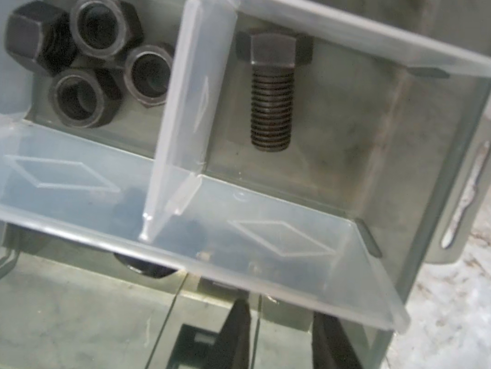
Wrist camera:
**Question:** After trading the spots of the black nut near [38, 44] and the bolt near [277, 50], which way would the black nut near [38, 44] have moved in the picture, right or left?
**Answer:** right

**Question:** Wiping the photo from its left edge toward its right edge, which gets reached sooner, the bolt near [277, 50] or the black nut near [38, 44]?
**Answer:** the black nut

